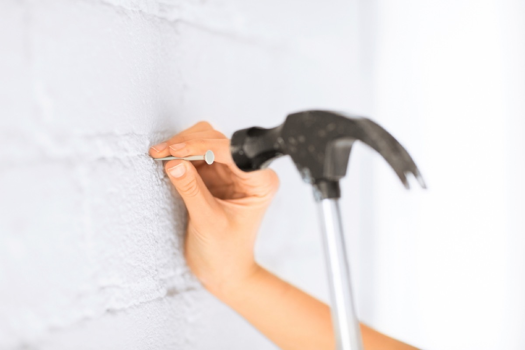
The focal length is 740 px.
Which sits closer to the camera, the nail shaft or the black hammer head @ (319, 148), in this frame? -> The black hammer head.
